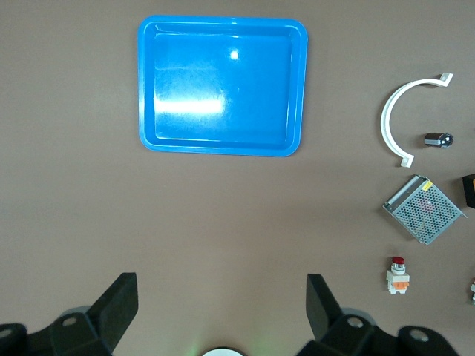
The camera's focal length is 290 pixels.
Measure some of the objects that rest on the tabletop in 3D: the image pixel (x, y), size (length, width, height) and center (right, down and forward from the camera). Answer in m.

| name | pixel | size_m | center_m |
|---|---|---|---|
| small black silver cylinder | [442, 140] | [0.030, 0.025, 0.050] | [0.404, -0.076, 0.578] |
| blue plastic tray | [207, 84] | [0.331, 0.259, 0.033] | [-0.035, -0.181, 0.587] |

